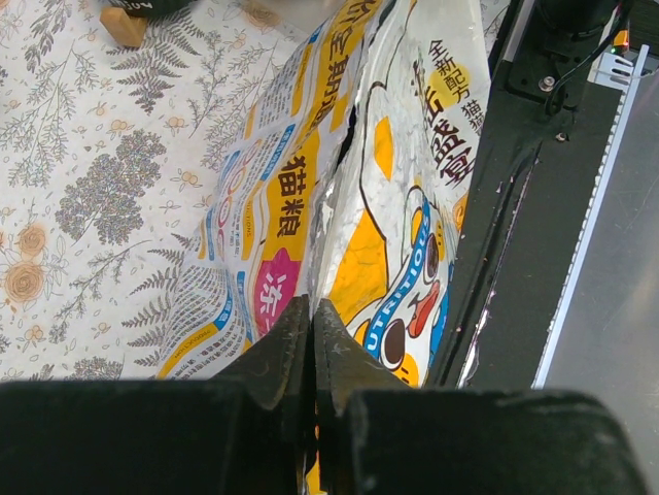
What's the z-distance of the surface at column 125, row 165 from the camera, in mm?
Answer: 438 millimeters.
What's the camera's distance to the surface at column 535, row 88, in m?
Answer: 0.431 meters.
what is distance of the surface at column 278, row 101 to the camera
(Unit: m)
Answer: 0.244 meters.
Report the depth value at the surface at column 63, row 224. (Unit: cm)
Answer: 42.8 centimeters.
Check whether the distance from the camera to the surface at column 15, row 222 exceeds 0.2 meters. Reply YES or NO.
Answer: YES.
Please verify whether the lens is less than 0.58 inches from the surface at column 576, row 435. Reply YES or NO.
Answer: NO.
